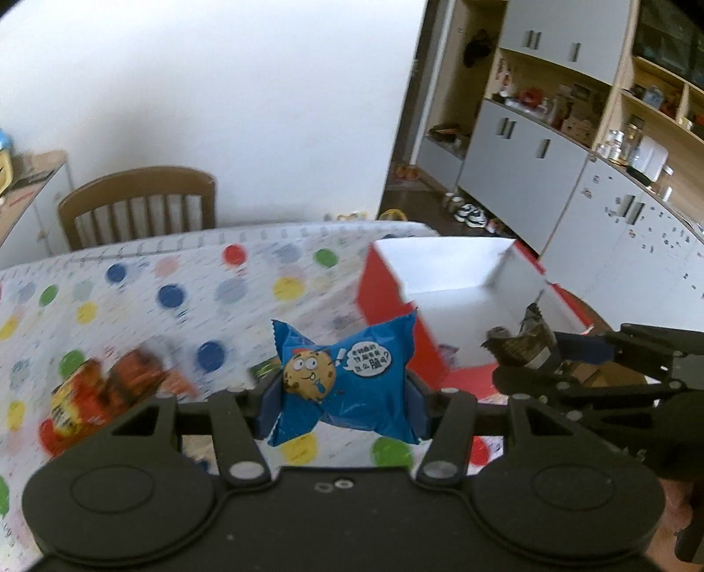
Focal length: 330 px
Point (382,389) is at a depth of 134 mm.
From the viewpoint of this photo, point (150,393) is 276 mm away.
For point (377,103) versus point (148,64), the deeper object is point (377,103).
